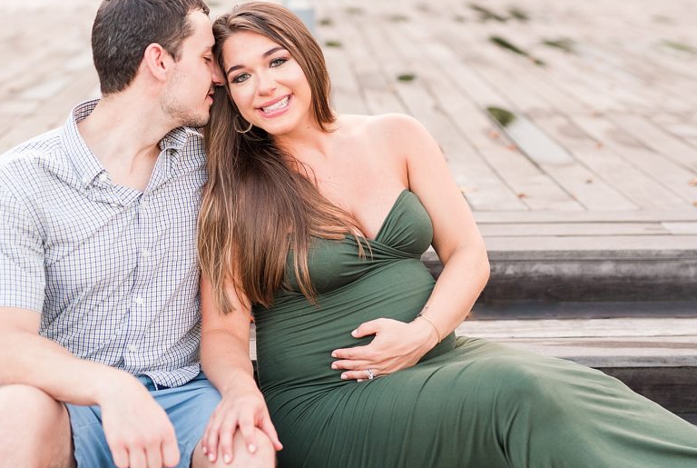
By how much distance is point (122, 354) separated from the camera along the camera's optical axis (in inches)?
84.4

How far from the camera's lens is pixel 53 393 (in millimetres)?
1830

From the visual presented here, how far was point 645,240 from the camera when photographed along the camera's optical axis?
10.3ft

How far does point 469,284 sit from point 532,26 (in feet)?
23.6

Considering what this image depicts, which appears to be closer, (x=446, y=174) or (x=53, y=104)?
(x=446, y=174)

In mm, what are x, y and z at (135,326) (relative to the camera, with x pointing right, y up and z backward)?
(-480, -209, -2122)

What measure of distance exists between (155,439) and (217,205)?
1.94ft

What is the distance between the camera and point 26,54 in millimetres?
7093

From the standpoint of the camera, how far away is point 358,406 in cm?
208

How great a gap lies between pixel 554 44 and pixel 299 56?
599 cm

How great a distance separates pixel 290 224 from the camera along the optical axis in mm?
2202

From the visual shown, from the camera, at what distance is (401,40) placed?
790 centimetres

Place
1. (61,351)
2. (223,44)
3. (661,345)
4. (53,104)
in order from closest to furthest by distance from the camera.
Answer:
(61,351), (223,44), (661,345), (53,104)

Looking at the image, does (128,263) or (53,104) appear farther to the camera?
(53,104)

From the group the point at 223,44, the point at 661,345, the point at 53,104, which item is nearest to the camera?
the point at 223,44

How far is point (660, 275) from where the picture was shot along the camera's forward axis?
3.05 m

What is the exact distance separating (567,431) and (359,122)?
99 cm

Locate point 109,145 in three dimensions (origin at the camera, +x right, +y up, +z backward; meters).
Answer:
(-0.55, 0.20, -2.14)

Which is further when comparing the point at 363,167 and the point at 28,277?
the point at 363,167

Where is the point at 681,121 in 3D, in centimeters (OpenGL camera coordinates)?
(178, 60, -500)

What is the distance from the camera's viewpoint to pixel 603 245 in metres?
3.06

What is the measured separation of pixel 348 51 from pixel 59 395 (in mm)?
5653

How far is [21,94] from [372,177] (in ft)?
12.6
